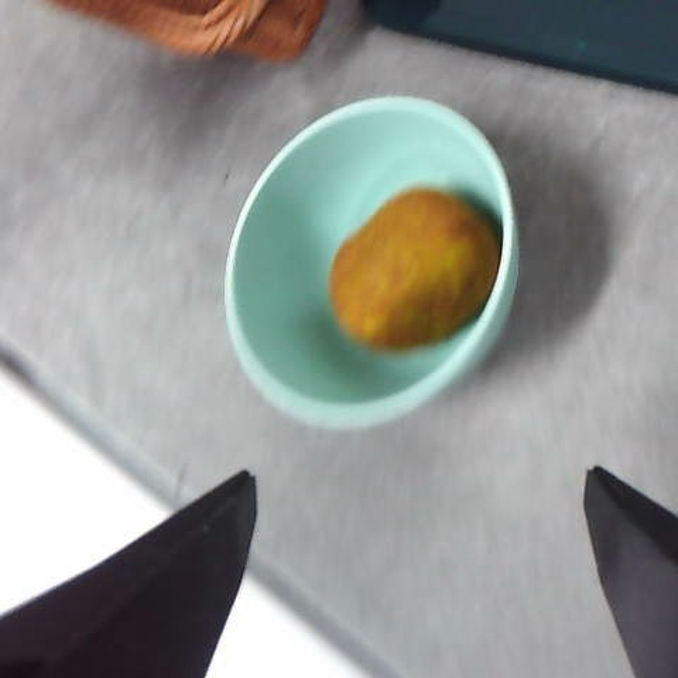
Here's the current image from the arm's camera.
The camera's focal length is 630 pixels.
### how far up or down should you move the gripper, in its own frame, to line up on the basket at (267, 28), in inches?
up 3.9 in

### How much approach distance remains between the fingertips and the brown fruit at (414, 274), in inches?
approximately 4.8 in

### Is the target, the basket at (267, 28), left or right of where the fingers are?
left

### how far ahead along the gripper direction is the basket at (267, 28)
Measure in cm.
approximately 22.9 cm

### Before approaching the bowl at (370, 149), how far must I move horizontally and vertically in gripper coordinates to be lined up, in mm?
left 20 mm, up 49 mm

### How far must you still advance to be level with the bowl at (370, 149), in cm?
approximately 17.3 cm

